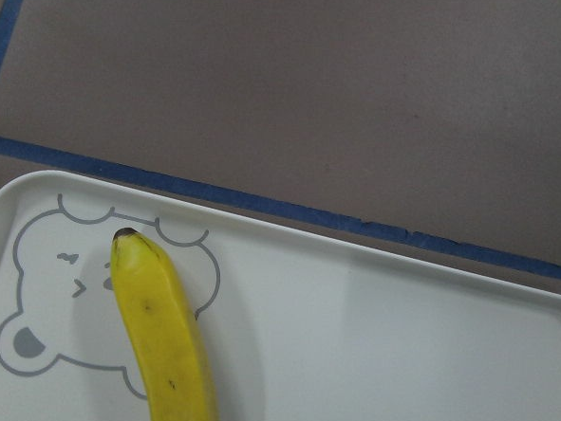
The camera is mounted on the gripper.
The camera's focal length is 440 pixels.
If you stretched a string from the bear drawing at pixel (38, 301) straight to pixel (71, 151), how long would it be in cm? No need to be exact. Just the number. 9
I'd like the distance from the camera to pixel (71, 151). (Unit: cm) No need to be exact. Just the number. 26
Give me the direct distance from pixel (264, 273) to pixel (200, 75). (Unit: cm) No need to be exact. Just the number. 13
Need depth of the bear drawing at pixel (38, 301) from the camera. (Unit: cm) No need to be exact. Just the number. 24
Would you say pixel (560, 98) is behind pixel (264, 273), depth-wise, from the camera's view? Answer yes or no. Yes
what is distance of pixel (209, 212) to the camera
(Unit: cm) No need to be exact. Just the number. 25
